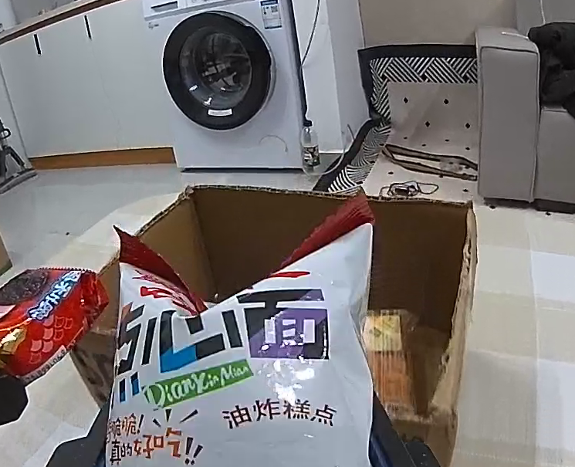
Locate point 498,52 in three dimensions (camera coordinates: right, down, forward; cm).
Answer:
(62.9, -54.4, 123.3)

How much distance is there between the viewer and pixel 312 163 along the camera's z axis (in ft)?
5.859

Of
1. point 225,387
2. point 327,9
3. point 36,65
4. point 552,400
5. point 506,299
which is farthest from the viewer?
point 36,65

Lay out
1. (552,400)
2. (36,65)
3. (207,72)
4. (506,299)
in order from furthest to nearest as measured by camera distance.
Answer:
(36,65)
(207,72)
(506,299)
(552,400)

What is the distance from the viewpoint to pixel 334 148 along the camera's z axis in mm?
1807

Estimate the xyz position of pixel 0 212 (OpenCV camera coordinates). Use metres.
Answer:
(-1.436, -0.138, 2.082)

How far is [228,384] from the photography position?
0.266 feet

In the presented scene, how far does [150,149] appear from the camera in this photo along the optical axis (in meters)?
2.209

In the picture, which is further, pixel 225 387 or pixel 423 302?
pixel 423 302

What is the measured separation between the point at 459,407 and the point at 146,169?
7.089ft

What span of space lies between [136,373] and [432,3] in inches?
88.60

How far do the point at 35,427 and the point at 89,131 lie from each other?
230.7cm

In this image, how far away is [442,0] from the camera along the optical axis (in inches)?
74.98

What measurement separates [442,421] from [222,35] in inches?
71.52

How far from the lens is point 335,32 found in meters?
1.690

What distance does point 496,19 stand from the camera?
72.71 inches

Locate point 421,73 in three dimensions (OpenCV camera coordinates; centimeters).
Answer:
(62.2, -74.2, 205.0)

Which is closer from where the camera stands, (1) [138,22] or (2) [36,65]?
(1) [138,22]

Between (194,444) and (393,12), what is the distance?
2271 mm

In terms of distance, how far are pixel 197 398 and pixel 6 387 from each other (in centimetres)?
10.2

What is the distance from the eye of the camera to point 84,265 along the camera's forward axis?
47.5cm

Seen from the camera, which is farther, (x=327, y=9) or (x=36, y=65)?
(x=36, y=65)

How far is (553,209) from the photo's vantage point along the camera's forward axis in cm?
139.3
